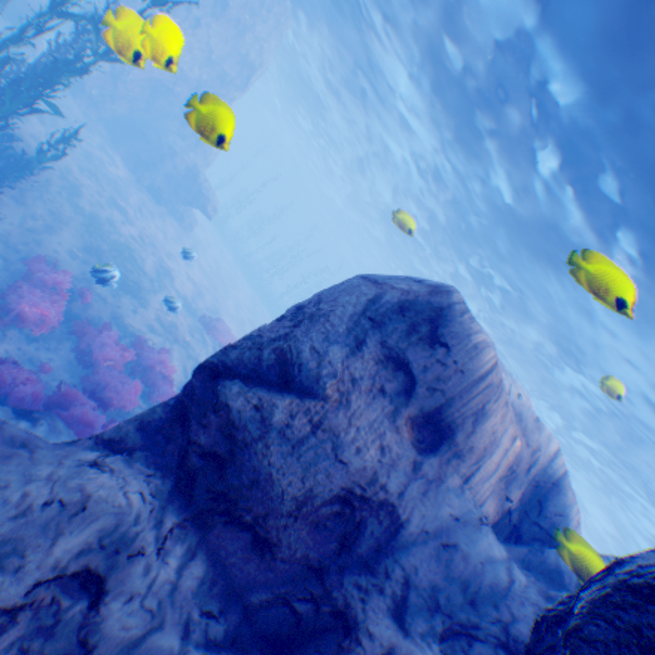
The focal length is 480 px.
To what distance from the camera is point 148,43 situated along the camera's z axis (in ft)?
15.6

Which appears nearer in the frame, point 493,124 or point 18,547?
point 18,547

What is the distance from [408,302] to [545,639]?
309 cm

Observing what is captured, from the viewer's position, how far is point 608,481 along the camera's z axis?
29.0 meters

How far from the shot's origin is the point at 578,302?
18.0 meters

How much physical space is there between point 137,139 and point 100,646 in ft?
86.9

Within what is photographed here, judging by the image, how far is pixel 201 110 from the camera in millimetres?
4273

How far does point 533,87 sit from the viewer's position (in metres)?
12.3

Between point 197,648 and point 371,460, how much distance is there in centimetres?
220

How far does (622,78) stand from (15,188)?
1566 cm

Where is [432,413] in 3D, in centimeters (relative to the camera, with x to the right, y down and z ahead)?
(116, 93, 551)

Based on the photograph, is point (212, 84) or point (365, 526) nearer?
point (365, 526)

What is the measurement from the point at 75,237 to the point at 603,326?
59.8 feet

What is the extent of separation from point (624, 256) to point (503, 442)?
10419mm

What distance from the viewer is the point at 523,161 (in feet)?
49.3

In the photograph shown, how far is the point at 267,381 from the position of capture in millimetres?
5051

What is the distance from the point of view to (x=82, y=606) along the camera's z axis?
396 centimetres

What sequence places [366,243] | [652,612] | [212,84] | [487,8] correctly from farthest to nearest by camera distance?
[366,243] > [212,84] > [487,8] > [652,612]

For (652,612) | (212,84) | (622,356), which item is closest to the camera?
(652,612)

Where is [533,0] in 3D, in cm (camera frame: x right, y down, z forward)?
(466, -743, 1032)

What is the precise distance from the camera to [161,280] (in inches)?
731

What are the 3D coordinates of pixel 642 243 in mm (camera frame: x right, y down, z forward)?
(8156, -2251, 12580)

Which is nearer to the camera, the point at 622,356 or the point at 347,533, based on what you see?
the point at 347,533
